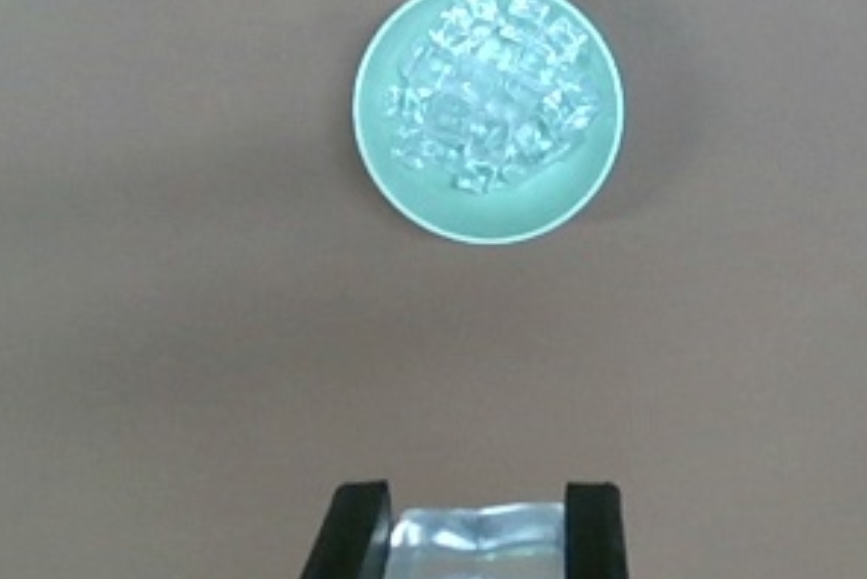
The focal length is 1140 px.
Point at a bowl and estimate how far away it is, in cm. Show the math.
Location: (492, 110)
Opposite edges: (354, 111), (624, 111)
Apparent span = 624 - 354 = 270 px
Real span ~ 13.7 cm
Distance from the camera = focal length * real span / apparent span = 1140 * 13.7 / 270 = 57.8 cm
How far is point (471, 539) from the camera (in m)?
0.152
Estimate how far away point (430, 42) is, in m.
0.585
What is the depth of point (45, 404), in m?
0.646
